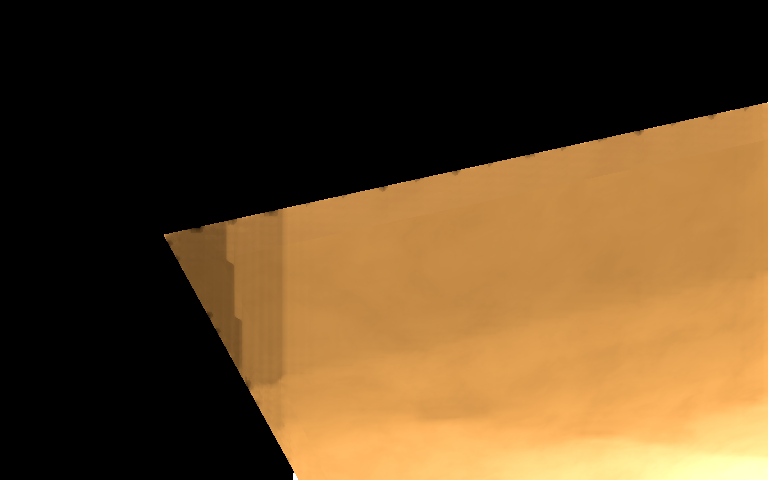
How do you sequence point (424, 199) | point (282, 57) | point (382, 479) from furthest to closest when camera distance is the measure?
point (282, 57) → point (382, 479) → point (424, 199)

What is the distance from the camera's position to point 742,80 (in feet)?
3.841

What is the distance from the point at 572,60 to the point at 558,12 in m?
0.953

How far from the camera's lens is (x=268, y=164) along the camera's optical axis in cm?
128.5

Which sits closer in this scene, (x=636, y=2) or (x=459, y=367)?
(x=459, y=367)

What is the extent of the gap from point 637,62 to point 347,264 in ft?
3.808

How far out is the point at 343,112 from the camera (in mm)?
1567

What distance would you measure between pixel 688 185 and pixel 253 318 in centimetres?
119.9

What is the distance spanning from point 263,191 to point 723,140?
1148 millimetres

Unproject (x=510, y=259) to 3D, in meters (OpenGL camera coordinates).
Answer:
(0.344, -0.053, -1.204)

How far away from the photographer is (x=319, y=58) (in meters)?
2.463

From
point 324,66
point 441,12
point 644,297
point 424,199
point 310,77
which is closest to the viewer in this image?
point 424,199

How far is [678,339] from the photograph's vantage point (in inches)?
58.06

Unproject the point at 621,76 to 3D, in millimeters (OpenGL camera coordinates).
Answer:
(731, 503, -1361)

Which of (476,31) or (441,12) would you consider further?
(441,12)

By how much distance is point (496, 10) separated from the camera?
270.9 cm

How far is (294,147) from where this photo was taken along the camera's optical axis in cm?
136.3

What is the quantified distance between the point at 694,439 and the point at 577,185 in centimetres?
146.2

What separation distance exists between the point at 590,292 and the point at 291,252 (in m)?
0.875

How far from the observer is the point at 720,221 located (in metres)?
1.220

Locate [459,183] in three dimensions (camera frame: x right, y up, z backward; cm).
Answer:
(18.1, 13.5, -105.9)

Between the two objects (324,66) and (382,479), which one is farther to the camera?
(324,66)

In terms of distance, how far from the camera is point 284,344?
1274 millimetres
